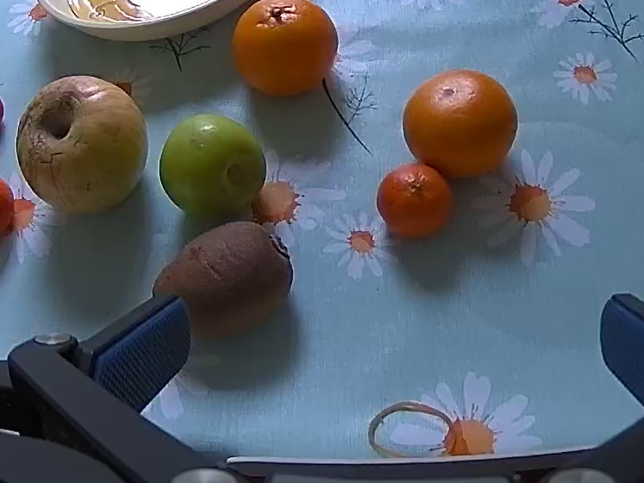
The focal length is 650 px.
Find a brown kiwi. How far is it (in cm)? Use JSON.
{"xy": [232, 277], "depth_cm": 27.4}
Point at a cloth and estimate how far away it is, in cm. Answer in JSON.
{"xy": [634, 183], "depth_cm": 34.0}
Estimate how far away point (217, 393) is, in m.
0.27
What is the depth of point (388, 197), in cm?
31.2
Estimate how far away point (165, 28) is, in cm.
38.0
